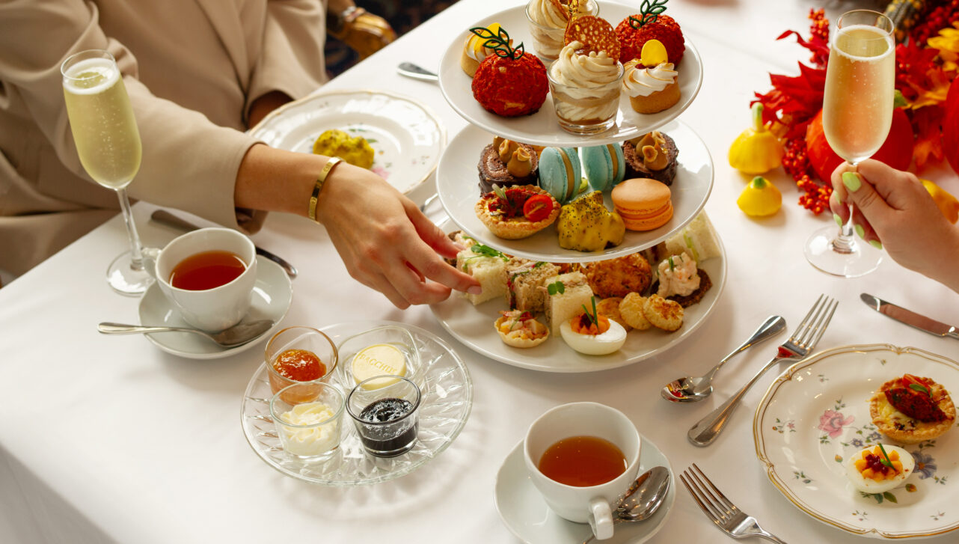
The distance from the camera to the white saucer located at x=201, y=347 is 899mm.
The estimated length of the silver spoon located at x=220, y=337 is 138mm.
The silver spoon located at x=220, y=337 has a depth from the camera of 900mm.
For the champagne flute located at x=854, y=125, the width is 52mm.
